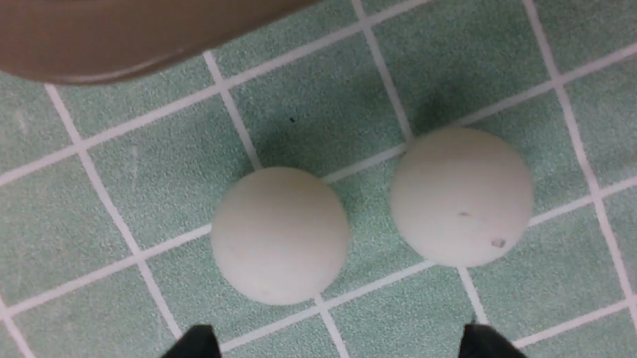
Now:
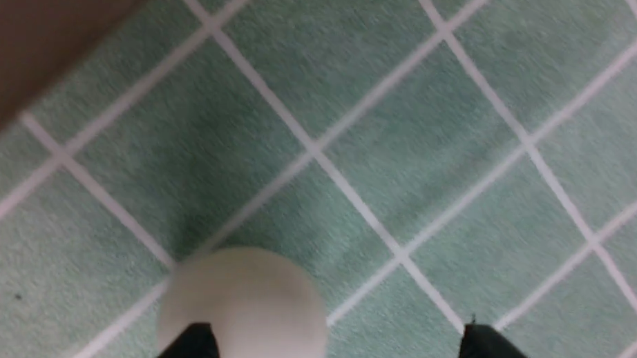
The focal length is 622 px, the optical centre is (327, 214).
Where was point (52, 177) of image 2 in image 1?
[351, 37]
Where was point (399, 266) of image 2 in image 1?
[590, 204]
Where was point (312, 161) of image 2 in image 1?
[551, 90]
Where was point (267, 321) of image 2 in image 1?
[491, 187]
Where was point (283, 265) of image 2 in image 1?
[512, 153]
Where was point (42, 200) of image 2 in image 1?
[338, 52]
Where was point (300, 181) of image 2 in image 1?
[536, 103]
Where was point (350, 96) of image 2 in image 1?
[602, 47]
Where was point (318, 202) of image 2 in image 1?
[542, 126]
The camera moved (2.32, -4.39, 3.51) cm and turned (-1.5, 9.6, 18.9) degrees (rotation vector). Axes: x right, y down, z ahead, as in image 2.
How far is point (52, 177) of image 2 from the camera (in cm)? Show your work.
Match in image 1: (351, 37)
Lens distortion: small
With the camera's turn undone = (351, 37) rotated by (1.5, -9.6, -18.9) degrees = (185, 36)
Shift in y = 36 − 177 = -141 px
Pixels from centre = 36 − 214 = -178 px
Depth = (focal length × move down − pixels from centre × move ahead) ÷ shift = (622 × (-4.39) − (-178) × 3.51) ÷ (-141) = (-2730.58 − (-624.78)) ÷ (-141) = -2105.8 ÷ (-141) = 14.9 cm
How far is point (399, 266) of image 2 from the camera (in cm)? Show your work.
Match in image 1: (590, 204)
Lens distortion: small
With the camera's turn undone = (590, 204) rotated by (1.5, -9.6, -18.9) degrees = (458, 125)
Shift in y = 125 − 266 = -141 px
Pixels from centre = 125 − 214 = -89 px
Depth = (focal length × move down − pixels from centre × move ahead) ÷ shift = (622 × (-4.39) − (-89) × 3.51) ÷ (-141) = (-2730.58 − (-312.39)) ÷ (-141) = -2418.19 ÷ (-141) = 17.2 cm
